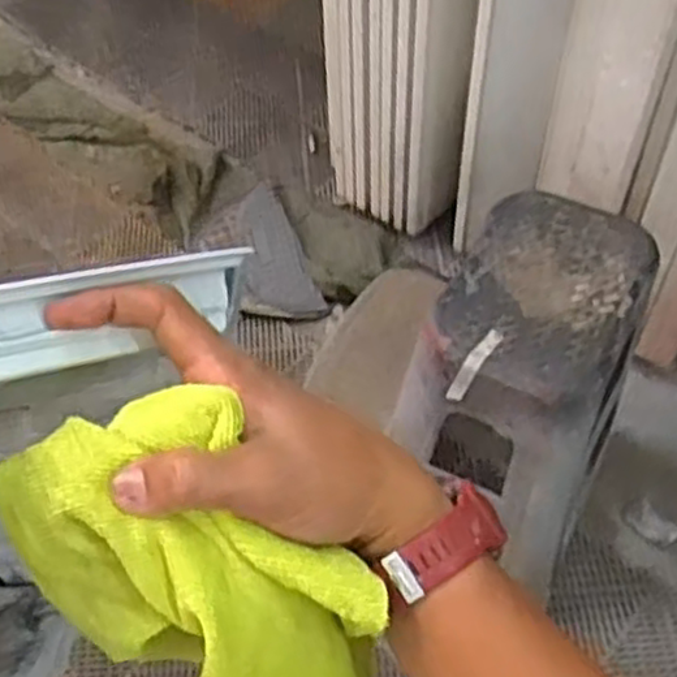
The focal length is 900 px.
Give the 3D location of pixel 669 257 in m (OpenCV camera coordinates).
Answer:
(0.568, -0.138, 1.592)

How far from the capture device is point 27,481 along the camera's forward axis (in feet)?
1.14

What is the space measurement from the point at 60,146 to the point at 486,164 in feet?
3.73

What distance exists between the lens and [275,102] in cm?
228.1

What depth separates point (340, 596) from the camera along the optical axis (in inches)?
13.87

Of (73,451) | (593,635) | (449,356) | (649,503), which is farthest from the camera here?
(649,503)

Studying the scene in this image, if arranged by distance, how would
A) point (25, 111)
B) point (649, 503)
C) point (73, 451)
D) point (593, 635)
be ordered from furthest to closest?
point (25, 111)
point (649, 503)
point (593, 635)
point (73, 451)

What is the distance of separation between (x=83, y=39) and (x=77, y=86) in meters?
0.20

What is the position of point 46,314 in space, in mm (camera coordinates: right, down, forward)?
(-120, -10, 365)

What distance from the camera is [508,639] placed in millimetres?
359

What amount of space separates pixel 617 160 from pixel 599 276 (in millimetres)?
388

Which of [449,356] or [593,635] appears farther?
[593,635]

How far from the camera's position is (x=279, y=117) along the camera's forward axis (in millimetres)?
2254

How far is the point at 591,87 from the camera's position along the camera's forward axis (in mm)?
1489

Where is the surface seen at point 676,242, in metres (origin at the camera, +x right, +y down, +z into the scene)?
(0.568, -0.159, 1.563)

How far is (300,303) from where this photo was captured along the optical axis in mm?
1946

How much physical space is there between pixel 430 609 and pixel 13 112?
7.558 ft

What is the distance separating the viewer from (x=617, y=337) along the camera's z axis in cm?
117.6

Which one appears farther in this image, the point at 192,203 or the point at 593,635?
the point at 192,203

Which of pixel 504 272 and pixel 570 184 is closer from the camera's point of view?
pixel 504 272

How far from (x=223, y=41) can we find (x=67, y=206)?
634 millimetres

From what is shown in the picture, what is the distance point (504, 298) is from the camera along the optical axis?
1.19 m

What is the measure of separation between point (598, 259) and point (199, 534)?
3.291 ft
